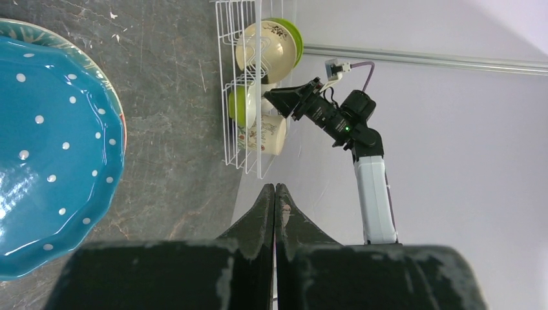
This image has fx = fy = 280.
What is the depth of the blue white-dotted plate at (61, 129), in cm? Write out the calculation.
Physical size ~ 19.4 cm
Opposite edges: (62, 50), (62, 254)
Apparent size = 254 - 50 = 204 px
Depth = focal length * physical size / apparent size = 280 * 19.4 / 204 = 26.6 cm
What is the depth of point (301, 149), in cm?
92.1
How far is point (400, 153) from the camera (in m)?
0.857
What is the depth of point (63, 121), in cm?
27.0
